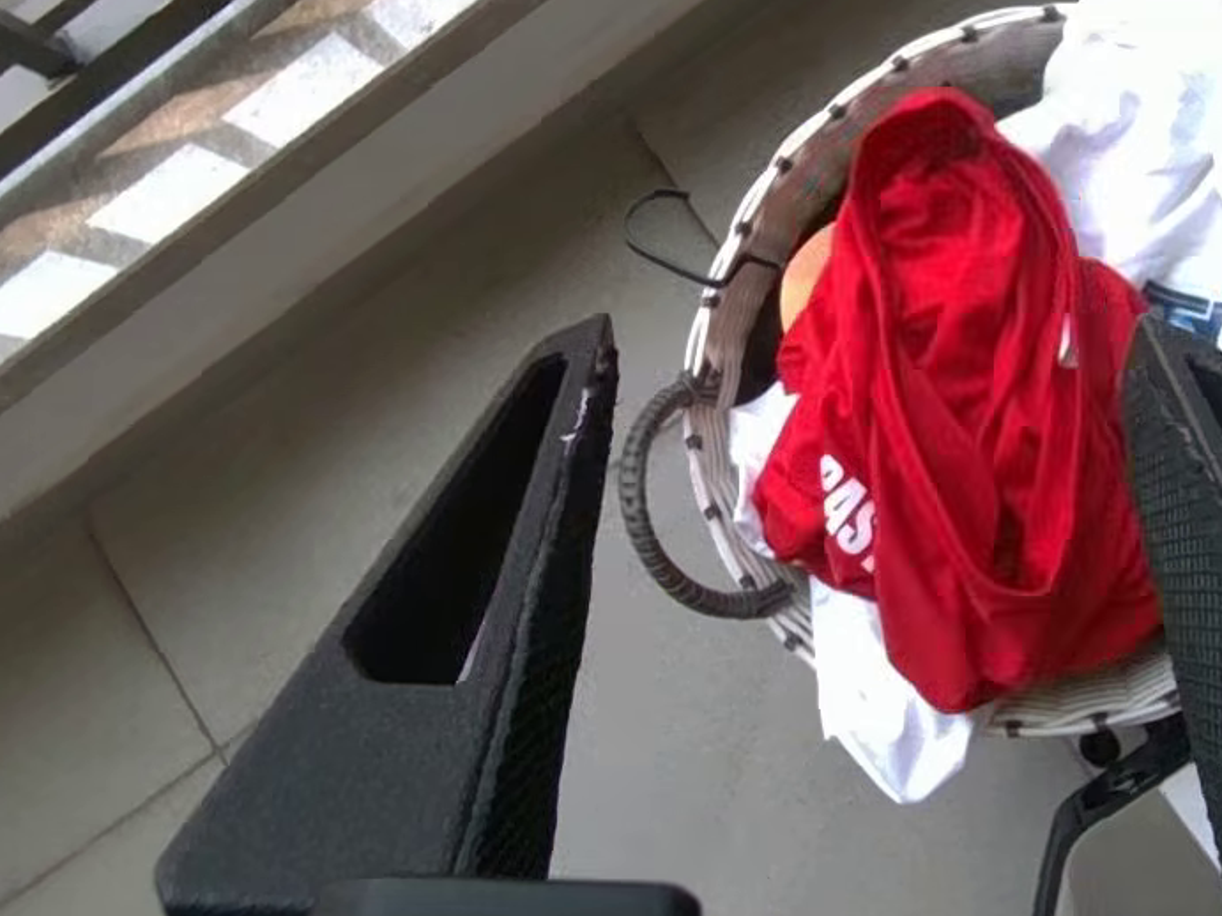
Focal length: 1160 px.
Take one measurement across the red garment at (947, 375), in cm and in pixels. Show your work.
Physical size ≈ 29.1 cm
Endpoints: (933, 91), (965, 709)
Size in pixels = √((965 - 933)² + (709 - 91)²) = 619 px
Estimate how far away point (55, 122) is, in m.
0.734
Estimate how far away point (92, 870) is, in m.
1.064
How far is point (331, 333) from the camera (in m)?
1.044
